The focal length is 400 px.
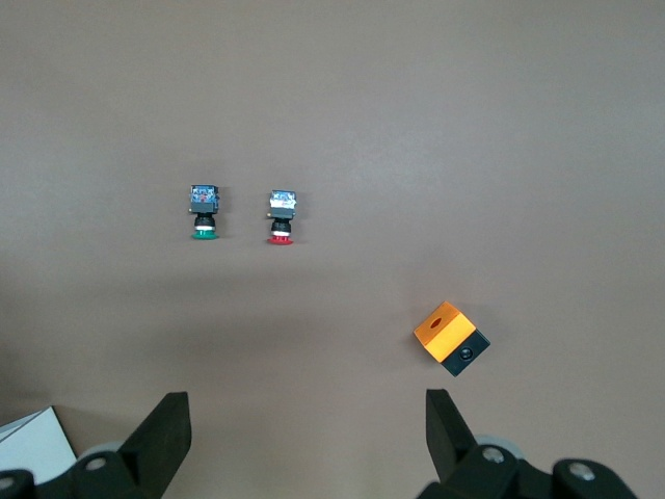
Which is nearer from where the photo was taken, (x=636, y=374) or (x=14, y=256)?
(x=14, y=256)

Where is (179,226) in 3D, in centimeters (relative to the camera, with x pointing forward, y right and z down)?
(62.2, -24.1, -3.9)

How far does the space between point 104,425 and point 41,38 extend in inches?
23.83

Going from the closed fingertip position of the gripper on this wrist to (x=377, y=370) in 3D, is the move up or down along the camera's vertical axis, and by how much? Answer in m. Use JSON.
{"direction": "down", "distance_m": 0.135}

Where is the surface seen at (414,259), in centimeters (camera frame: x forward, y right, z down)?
(63.5, 12.5, 1.3)

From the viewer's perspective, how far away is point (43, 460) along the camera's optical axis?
1.942 ft

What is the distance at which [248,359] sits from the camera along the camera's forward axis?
2.124ft

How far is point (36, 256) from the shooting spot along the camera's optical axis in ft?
2.038

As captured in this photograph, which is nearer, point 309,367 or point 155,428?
point 155,428

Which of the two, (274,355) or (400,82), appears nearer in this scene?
(400,82)

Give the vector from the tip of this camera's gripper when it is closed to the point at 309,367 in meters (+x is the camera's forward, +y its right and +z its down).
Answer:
(0.488, -0.031, 0.129)

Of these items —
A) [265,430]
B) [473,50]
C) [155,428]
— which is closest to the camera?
[155,428]

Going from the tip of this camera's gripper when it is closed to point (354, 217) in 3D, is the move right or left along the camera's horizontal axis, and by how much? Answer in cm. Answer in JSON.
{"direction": "right", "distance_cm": 4.2}

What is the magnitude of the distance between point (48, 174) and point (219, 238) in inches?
10.93

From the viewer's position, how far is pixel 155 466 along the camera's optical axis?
122mm

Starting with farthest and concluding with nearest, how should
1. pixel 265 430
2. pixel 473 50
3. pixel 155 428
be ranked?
pixel 265 430 → pixel 473 50 → pixel 155 428

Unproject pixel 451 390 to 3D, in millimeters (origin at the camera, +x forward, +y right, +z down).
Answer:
(661, 192, 230)

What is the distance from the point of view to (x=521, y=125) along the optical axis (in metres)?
0.615

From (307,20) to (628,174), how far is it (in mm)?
550

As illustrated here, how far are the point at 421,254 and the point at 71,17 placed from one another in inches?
24.81

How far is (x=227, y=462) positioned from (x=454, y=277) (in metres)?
0.485

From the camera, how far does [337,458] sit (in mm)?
671

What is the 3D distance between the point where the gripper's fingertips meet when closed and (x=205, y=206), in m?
0.478

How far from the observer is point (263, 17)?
0.590m

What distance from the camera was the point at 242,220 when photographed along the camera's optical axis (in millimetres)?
623

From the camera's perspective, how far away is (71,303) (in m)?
0.630

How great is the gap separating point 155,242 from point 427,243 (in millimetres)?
425
